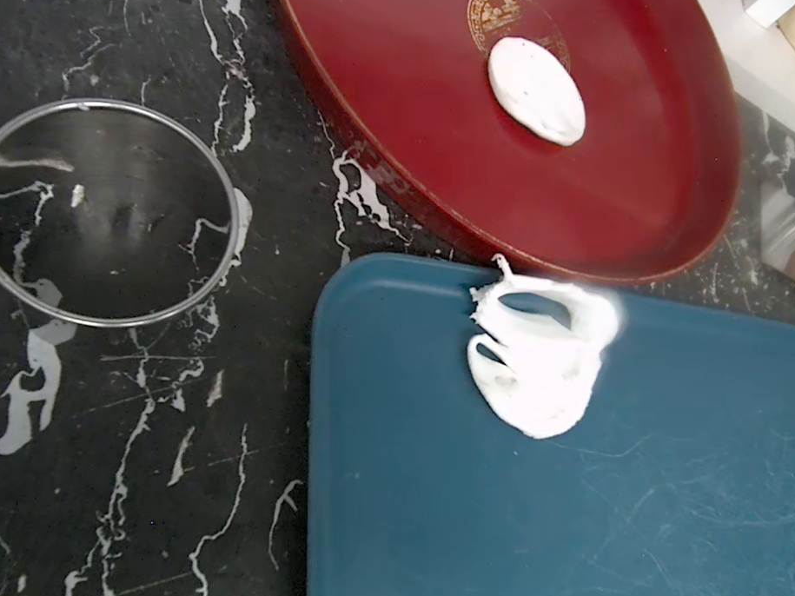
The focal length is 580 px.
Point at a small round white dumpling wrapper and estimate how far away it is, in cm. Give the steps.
Position in the image: (533, 86)
Opposite edges: (491, 50), (584, 130)
Span in pixels = sqrt((584 - 491)**2 + (130 - 50)**2) = 123 px
Physical span ~ 6.6 cm
Depth = focal length * physical span / span in pixels = 580 * 6.6 / 123 = 31.1 cm
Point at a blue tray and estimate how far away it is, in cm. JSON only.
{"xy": [521, 571], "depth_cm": 22.8}
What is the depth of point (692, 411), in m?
0.300
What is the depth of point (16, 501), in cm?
16.9
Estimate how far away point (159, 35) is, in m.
0.237
